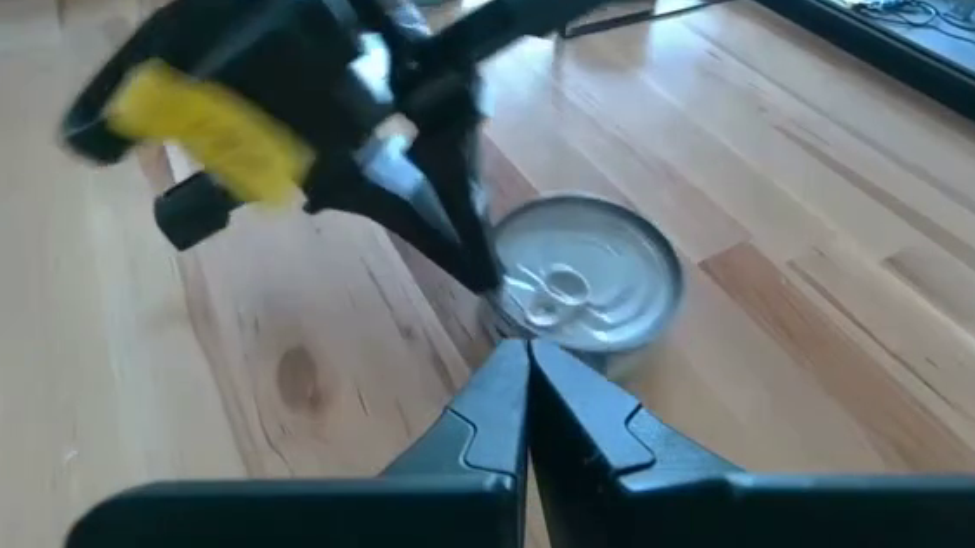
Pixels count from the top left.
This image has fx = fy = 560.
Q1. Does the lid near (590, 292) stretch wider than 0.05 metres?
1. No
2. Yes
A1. 2

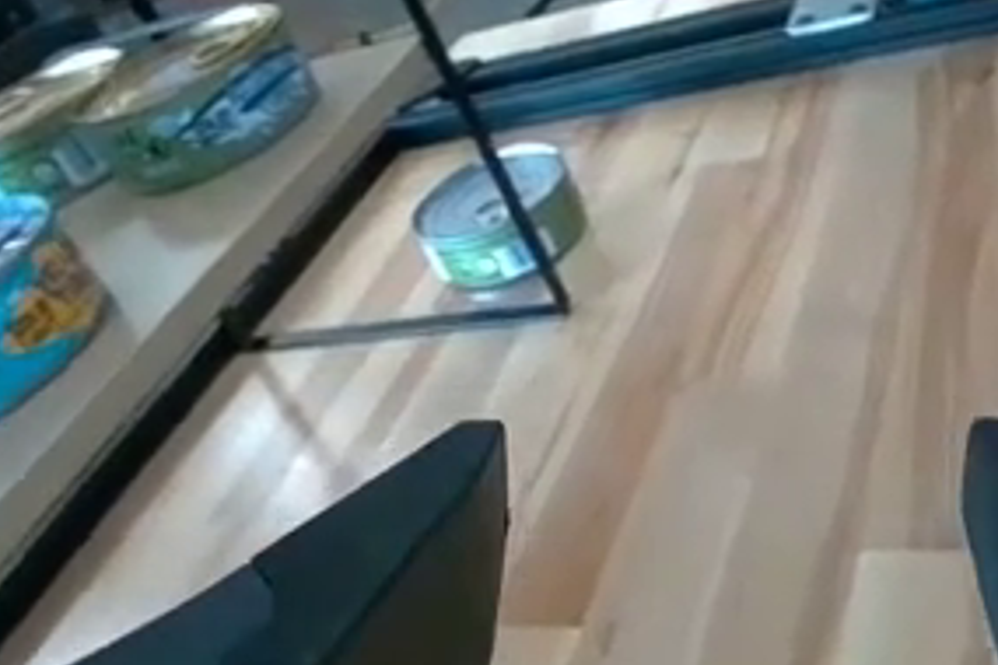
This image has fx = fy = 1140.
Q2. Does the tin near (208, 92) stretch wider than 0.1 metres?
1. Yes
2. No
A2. 2

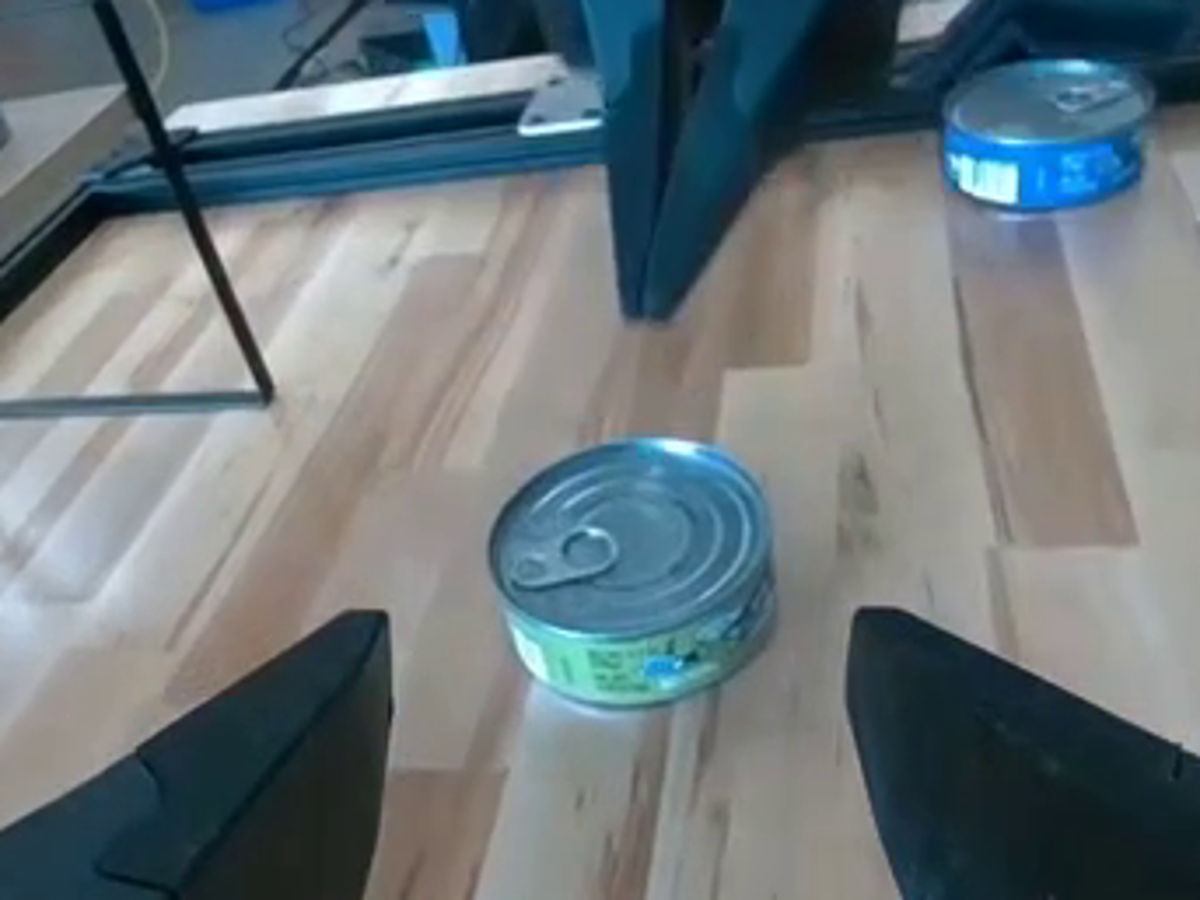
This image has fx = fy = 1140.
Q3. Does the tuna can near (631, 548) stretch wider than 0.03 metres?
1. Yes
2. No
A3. 1

